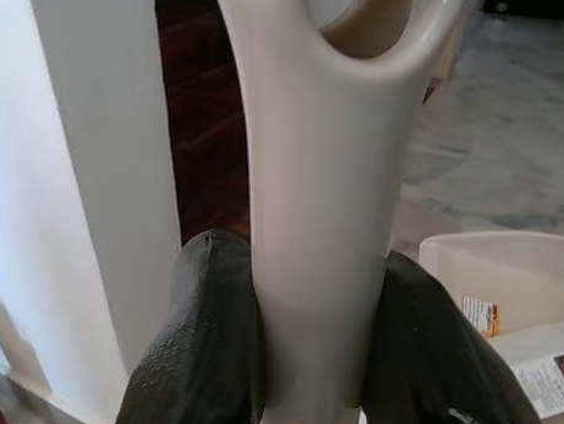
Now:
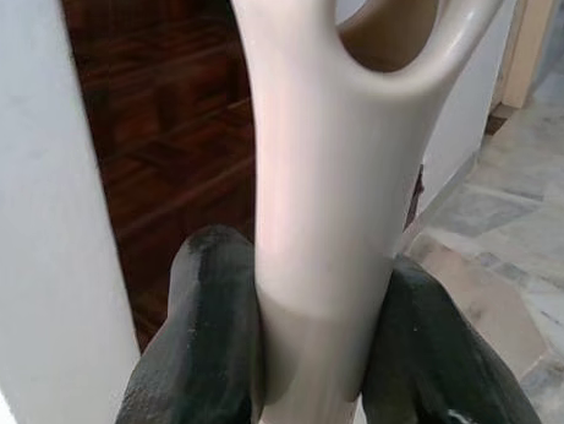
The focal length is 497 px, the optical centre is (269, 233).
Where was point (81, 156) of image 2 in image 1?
[152, 90]
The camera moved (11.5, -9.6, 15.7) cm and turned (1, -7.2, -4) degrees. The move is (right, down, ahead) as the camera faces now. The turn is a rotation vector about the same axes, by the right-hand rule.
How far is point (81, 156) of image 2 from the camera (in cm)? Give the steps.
Match in image 1: (152, 90)
Lens distortion: small
With the camera's turn undone = (152, 90) rotated by (-1, 7.2, 4) degrees = (226, 97)
Shift in x = 226 − 81 = 145 px
Pixels from centre = 226 − 269 = -43 px
Depth = (focal length × move right − pixels from centre × move ahead) ÷ shift = (497 × 11.5 − (-43) × 15.7) ÷ 145 = (5715.5 − (-675.1)) ÷ 145 = 6390.6 ÷ 145 = 44.1 cm
